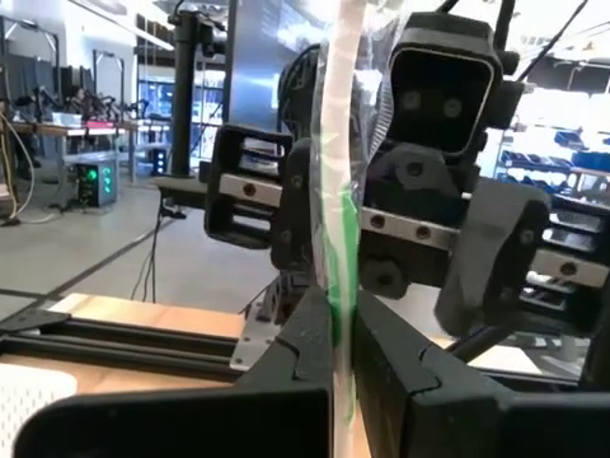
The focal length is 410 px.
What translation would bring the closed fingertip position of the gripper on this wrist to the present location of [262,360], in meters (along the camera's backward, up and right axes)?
(0.041, -0.002, -0.017)

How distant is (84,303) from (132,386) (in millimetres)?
240

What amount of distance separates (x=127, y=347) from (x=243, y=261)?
2.854m

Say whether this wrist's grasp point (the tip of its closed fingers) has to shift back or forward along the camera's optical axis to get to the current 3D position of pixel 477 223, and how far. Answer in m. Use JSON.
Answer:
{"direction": "forward", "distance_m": 0.048}

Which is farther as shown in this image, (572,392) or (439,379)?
(572,392)

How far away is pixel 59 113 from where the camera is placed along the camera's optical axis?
422.2cm

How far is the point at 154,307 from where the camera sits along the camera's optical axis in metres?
0.650

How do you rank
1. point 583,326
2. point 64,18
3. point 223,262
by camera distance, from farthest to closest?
point 64,18
point 223,262
point 583,326

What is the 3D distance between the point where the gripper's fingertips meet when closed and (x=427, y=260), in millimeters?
92

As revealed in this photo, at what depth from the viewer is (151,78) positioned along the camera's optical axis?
4.898 metres

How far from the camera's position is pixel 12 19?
4.179 m

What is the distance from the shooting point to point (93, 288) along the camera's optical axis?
258.6cm

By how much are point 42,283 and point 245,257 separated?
1.467m

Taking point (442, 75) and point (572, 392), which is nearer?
point (442, 75)

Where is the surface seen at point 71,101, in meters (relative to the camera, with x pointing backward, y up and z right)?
(-4.417, 1.380, -2.524)

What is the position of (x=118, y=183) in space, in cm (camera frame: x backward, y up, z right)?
(-502.3, 55.2, -228.5)

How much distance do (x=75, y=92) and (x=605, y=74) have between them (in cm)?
549.8

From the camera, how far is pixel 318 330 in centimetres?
8.0

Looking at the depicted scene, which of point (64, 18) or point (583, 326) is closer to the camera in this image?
point (583, 326)

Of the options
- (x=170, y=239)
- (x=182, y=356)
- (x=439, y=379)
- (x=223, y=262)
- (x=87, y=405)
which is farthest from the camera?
(x=170, y=239)

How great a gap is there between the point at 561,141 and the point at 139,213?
441.2cm

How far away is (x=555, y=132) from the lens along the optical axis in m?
4.061

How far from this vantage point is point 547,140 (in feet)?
13.478

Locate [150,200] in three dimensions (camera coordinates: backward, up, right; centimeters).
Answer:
(-509.5, 35.4, -191.9)

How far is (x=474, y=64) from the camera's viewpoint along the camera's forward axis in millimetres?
177

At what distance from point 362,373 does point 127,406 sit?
2.33 inches

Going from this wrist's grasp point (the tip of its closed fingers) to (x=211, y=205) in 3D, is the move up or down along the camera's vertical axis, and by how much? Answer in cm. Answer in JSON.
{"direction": "up", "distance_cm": 3.1}
